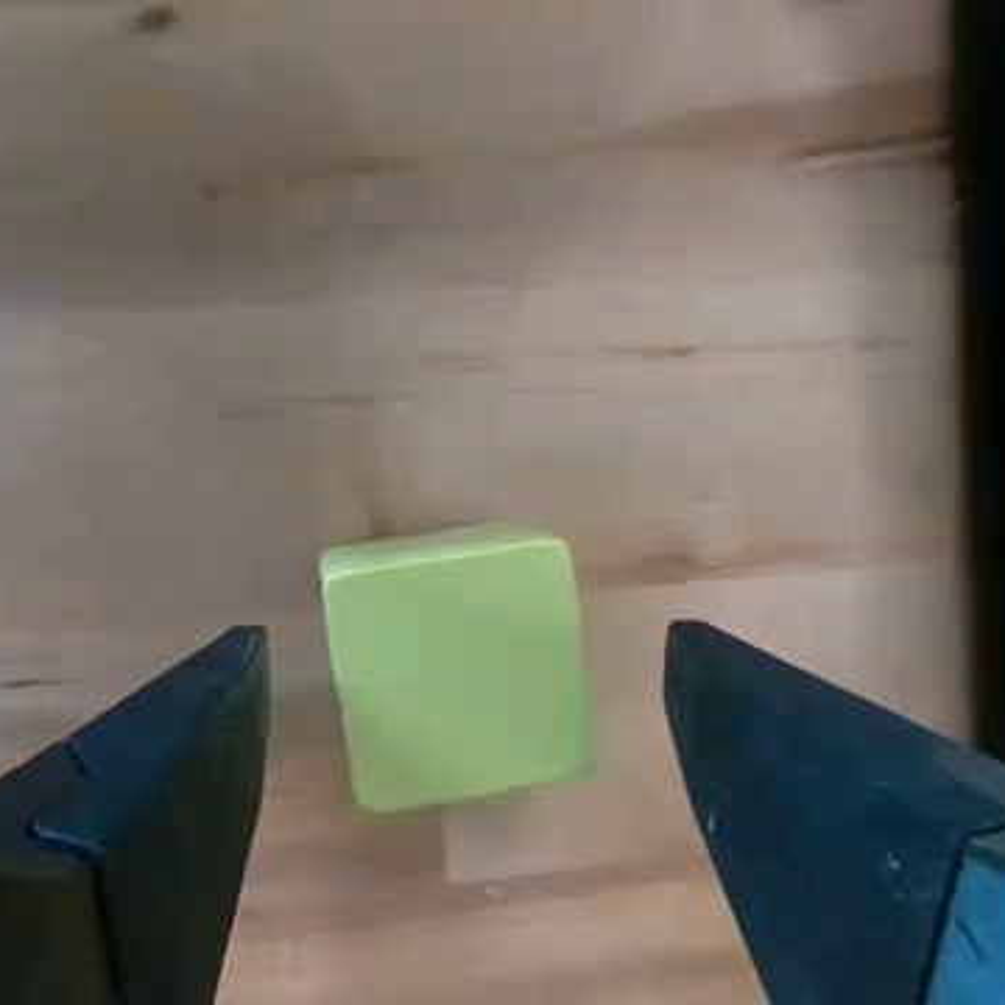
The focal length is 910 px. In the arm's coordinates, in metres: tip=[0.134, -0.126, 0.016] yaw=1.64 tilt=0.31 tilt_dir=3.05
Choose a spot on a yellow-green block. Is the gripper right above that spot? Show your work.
Yellow-green block: pixel (450, 604)
Where the gripper would land: (475, 652)
Offset right in the picture ≈ -0.003 m
Offset up in the picture ≈ 0.006 m
Picture right, in the arm's axes = (cos(yaw), sin(yaw)) = (cos(1.64), sin(1.64)) = (-0.069, 0.998)
Picture up, in the arm's axes = (-sin(yaw), cos(yaw)) = (-0.998, -0.069)
Move = offset right · picture right + offset up · picture up = -0.003 · (-0.069, 0.998) + 0.006 · (-0.998, -0.069) = (-0.006, -0.003) m
Target = tip + move = (0.134, -0.126) + (-0.006, -0.003) = (0.128, -0.129) m
Distance to move = √((-0.006)² + (-0.003)²) = 0.007 m
Lined up (within 0.02 m)? 0.007 < 0.02, so yes
